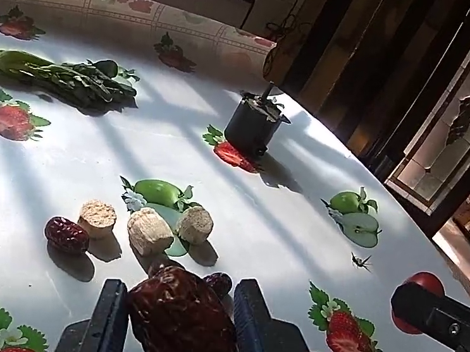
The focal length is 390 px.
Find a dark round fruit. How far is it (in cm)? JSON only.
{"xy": [64, 234], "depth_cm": 24.2}
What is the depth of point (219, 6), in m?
1.32
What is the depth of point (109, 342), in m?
0.09
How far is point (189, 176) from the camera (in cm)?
38.9
